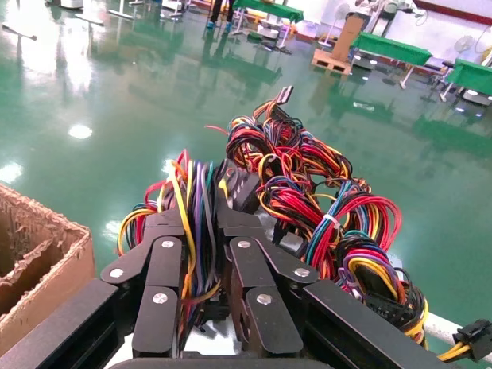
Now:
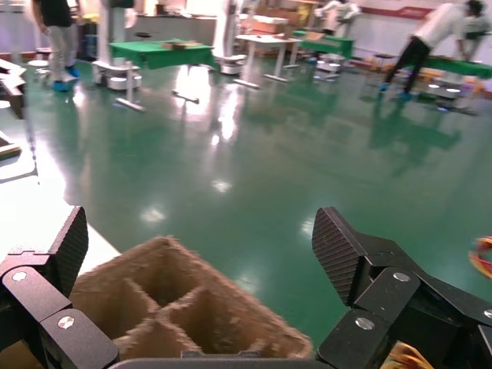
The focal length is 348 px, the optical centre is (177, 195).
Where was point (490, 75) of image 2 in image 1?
[298, 18]
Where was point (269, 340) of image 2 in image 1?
[53, 239]
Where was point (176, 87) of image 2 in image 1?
[7, 20]
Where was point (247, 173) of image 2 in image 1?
[95, 113]
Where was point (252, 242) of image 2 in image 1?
[103, 180]
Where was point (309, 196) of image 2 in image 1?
[157, 131]
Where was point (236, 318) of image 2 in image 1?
[22, 226]
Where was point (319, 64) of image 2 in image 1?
[164, 1]
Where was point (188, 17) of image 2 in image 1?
out of view
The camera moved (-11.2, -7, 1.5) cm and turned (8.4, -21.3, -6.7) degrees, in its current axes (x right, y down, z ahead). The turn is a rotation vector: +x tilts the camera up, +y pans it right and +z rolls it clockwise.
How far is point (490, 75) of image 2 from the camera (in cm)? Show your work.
Same point in image 1: (298, 18)
Lens distortion: small
Corrected for the turn = (298, 18) rotated by (-8.4, 21.3, 6.7) degrees = (481, 70)
Shift in x = 481 - 490 = -9 px, too small to triangulate
Depth ≈ 522.9 cm
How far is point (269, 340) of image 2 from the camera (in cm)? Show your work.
Same point in image 1: (53, 239)
Lens distortion: small
Corrected for the turn = (53, 239) rotated by (-8.4, 21.3, 6.7) degrees = (179, 281)
Shift in x = 179 - 269 = -90 px
Pixels from centre = 179 - 177 = 2 px
Depth = (focal length · move right - pixels from centre · move ahead) / shift = (348 · (-11.2) - 2 · 1.5) / (-90) = (-3897.6 - 3) / (-90) = -3900.6 / (-90) = 43.3 cm
